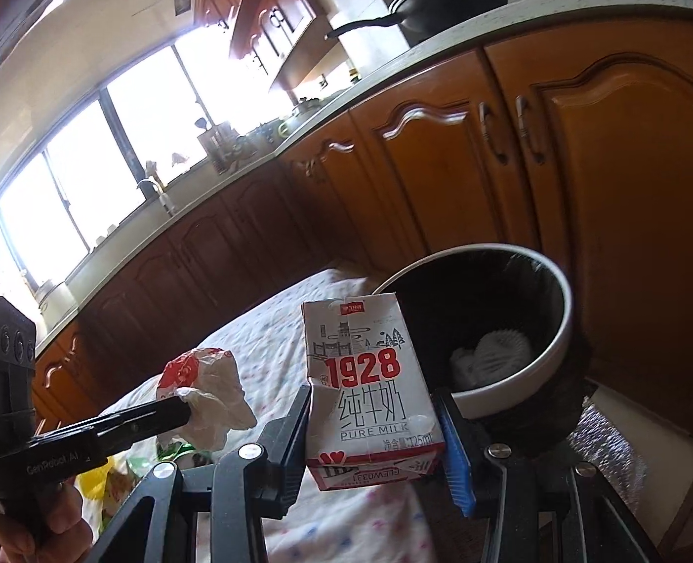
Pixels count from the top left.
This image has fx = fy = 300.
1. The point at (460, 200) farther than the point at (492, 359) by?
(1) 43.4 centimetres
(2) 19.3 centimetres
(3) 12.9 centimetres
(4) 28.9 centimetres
(4)
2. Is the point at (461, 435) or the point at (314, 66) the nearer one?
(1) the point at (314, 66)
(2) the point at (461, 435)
(2)
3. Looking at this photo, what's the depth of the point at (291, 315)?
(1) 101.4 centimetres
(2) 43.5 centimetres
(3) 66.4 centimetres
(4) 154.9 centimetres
(2)
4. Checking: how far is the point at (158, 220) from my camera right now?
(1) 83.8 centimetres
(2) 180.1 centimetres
(2)
